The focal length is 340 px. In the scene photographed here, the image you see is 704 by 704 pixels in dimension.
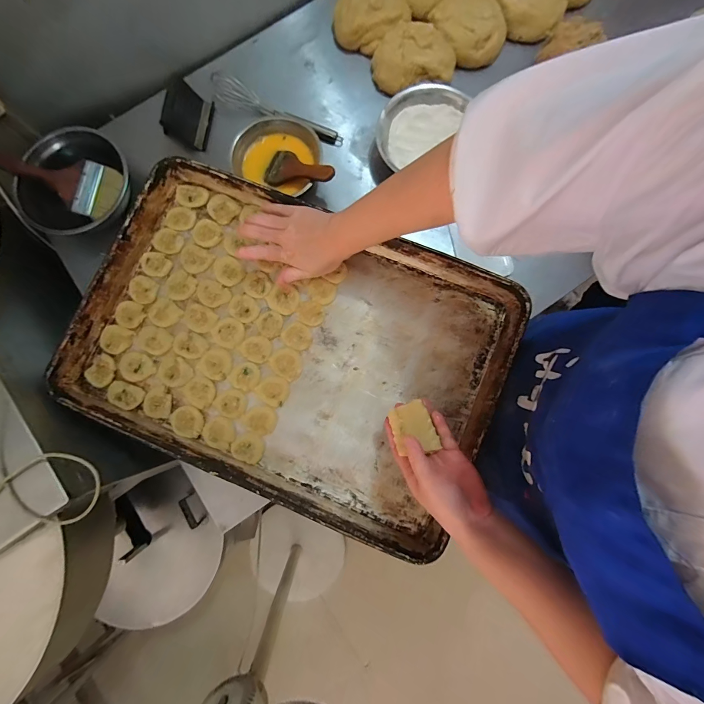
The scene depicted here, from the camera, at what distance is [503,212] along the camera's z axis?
284 millimetres

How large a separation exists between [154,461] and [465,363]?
0.532 meters

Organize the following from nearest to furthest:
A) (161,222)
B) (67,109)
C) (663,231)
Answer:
(663,231) < (161,222) < (67,109)

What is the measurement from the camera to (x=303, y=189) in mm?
589

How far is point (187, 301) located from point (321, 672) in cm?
144.2

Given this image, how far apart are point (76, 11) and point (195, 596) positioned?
1.191 m

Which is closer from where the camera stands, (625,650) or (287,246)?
(625,650)

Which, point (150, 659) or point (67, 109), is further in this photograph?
point (150, 659)

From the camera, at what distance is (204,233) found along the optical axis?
533 millimetres

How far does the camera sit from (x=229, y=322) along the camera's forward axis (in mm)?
518

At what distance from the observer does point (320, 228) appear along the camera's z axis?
45.5 centimetres

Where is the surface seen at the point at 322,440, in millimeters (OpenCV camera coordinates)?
(-44, 130, 495)

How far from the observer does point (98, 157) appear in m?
0.621

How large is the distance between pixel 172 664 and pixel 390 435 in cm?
133.8

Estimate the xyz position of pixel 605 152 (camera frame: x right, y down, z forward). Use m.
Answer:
(0.157, -0.124, 0.209)

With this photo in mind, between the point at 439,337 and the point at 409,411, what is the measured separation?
141 mm

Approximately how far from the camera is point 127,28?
58.6cm

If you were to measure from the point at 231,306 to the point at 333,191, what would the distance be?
287 millimetres

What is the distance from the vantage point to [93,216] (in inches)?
24.38

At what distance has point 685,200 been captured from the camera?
188 millimetres

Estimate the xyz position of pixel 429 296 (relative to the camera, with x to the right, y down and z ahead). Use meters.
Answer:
(0.119, -0.086, 0.518)

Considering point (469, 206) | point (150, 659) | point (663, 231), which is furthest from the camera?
point (150, 659)
